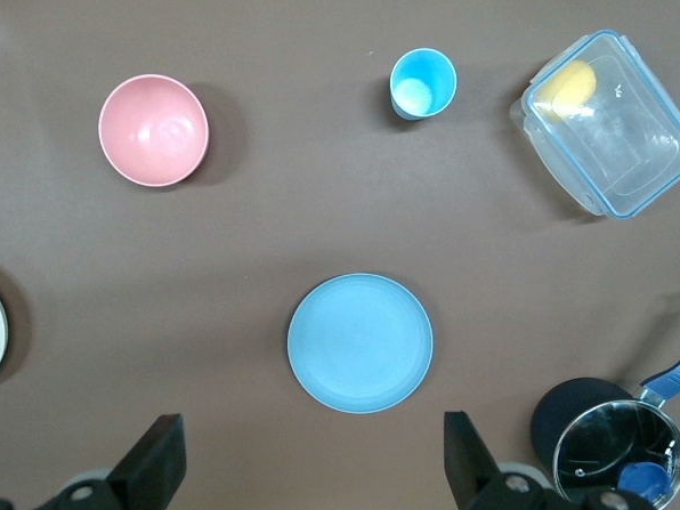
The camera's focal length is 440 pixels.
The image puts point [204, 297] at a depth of 620 millimeters.
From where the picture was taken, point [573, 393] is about 595 millimeters away.
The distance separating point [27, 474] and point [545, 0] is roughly 984 millimeters.
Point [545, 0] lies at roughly 566 millimeters from the camera.
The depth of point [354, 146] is 593 millimeters.
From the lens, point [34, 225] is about 610 millimeters away.
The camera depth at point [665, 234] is 599 millimeters.
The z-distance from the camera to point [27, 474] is 651 millimeters.
